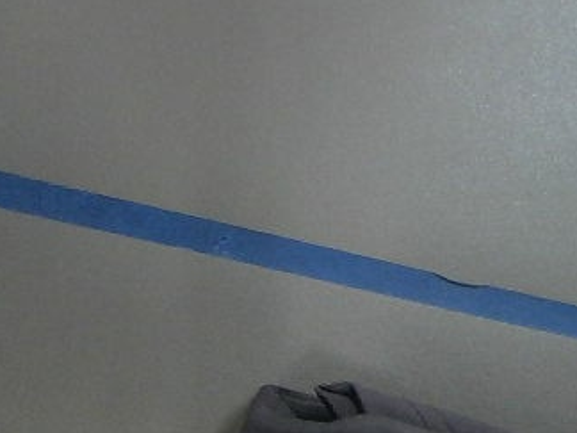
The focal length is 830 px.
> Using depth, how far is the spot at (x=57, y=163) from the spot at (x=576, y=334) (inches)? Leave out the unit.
6.4
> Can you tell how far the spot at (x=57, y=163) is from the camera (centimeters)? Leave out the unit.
24.5
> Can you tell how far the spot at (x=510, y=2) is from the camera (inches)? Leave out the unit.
11.0
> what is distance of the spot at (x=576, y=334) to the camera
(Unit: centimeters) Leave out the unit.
25.1
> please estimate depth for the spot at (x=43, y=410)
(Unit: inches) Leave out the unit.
8.9
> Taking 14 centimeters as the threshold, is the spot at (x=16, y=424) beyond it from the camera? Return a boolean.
True
